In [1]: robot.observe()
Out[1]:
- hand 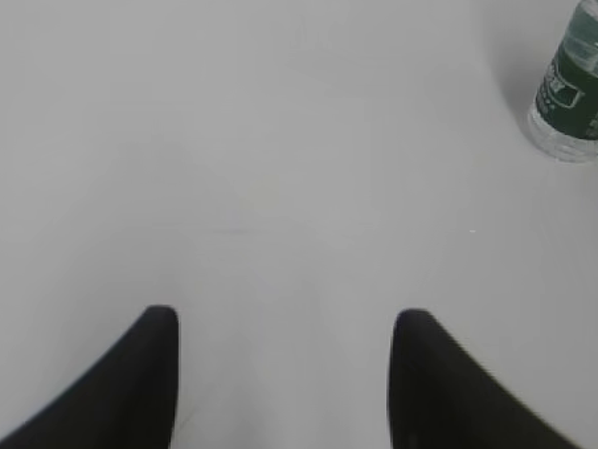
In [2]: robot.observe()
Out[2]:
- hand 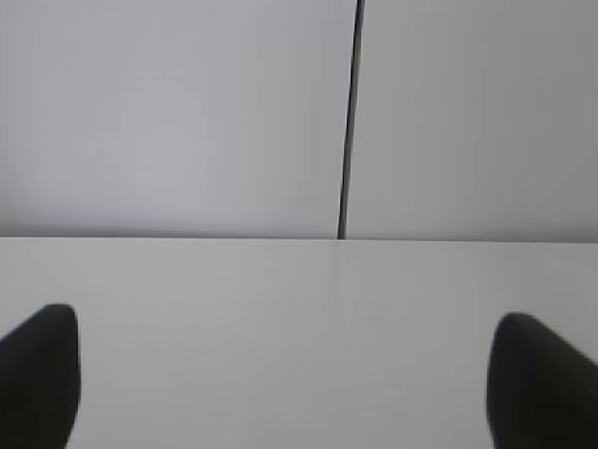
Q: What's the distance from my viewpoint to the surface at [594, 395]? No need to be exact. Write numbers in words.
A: ninety-three millimetres
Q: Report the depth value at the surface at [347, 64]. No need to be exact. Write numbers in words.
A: six hundred twenty-three millimetres
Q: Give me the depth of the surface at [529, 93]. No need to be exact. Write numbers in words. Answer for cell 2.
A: six hundred fifty-nine millimetres
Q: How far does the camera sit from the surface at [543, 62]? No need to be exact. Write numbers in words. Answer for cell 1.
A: five hundred eighteen millimetres
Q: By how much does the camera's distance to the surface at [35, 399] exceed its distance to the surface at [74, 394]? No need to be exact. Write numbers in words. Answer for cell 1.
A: two hundred sixty-three millimetres
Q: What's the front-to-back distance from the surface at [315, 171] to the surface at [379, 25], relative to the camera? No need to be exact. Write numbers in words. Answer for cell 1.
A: ninety-four millimetres
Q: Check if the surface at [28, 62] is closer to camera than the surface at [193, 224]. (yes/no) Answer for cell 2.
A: yes
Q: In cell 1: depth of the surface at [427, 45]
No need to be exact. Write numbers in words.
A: five hundred twenty-seven millimetres
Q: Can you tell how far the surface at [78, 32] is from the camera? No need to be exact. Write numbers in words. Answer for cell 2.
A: five hundred ninety-five millimetres
